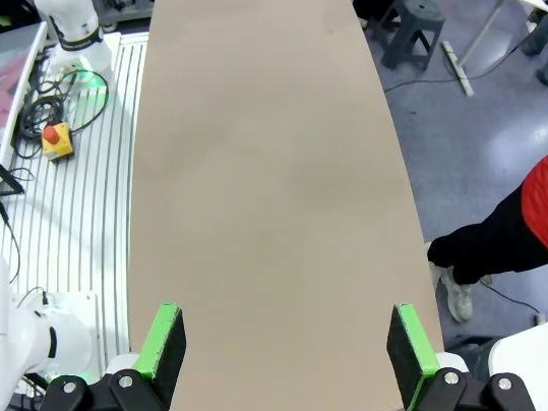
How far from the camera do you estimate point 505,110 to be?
2174mm

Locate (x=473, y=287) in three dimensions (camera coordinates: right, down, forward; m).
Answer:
(1.020, 0.411, 1.658)

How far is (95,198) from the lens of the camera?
2.757ft

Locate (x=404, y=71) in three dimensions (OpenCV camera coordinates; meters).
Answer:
(0.836, -0.869, 2.170)

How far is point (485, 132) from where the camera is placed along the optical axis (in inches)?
81.09

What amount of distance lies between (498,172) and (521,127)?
533 mm

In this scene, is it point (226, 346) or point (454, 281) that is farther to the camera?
point (454, 281)

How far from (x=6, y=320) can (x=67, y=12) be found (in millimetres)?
722

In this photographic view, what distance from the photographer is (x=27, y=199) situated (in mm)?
818

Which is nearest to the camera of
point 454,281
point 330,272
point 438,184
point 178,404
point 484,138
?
point 178,404

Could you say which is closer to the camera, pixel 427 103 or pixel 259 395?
pixel 259 395

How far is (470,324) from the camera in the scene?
1580 mm

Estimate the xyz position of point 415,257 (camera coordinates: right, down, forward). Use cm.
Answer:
(29.4, 10.8, 72.3)

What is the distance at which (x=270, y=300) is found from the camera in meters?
0.66

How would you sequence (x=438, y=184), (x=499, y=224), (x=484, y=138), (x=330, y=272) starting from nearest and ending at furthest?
(x=330, y=272) < (x=499, y=224) < (x=438, y=184) < (x=484, y=138)

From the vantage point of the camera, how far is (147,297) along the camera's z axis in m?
0.64

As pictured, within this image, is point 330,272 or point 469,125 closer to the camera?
point 330,272

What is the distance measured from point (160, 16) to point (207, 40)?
18.3 centimetres

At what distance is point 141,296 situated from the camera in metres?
0.64

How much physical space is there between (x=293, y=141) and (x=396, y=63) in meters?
1.69

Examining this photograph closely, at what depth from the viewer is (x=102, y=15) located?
6.487 feet

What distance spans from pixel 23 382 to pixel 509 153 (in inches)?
103.43

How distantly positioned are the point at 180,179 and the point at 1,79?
76.6 cm
